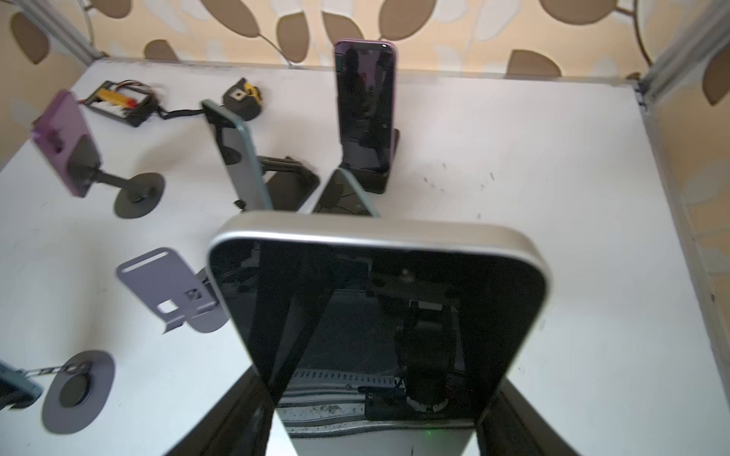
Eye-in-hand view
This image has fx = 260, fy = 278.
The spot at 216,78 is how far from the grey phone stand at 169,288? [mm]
442 millimeters.

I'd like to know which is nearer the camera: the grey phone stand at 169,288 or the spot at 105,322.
The grey phone stand at 169,288.

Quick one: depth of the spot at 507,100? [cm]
43.8 centimeters.

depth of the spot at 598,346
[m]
0.285 meters.

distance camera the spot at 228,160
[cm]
30.4 centimeters.

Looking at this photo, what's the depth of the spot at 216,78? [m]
0.530 meters.

